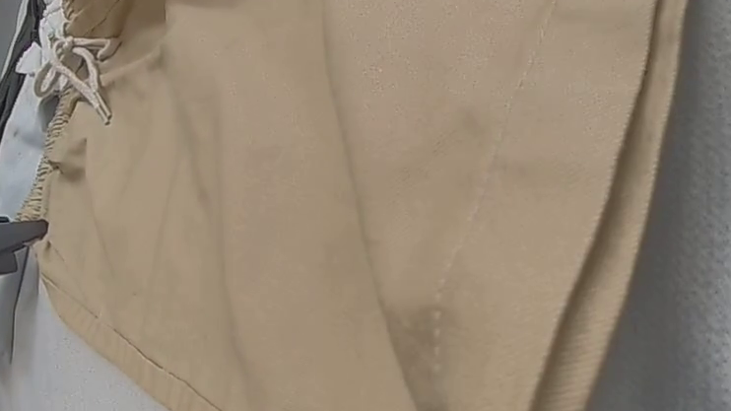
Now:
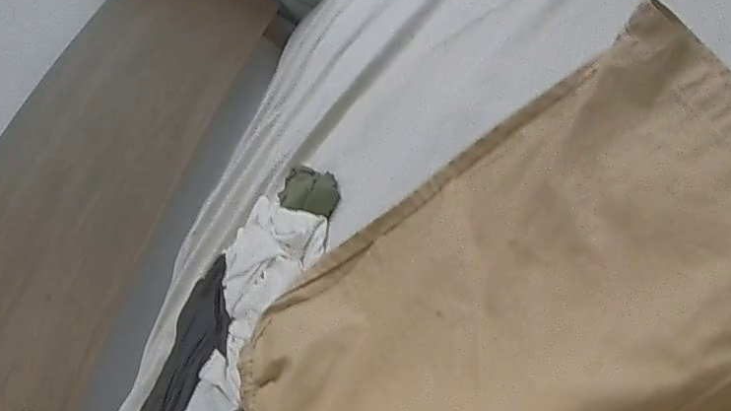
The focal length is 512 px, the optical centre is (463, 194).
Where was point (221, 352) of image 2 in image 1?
[36, 41]
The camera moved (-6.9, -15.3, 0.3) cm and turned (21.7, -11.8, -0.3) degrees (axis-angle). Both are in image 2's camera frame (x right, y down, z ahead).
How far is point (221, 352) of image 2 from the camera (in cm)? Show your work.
In image 1: (36, 41)
Lens distortion: too large to triangulate
Depth: about 52.7 cm
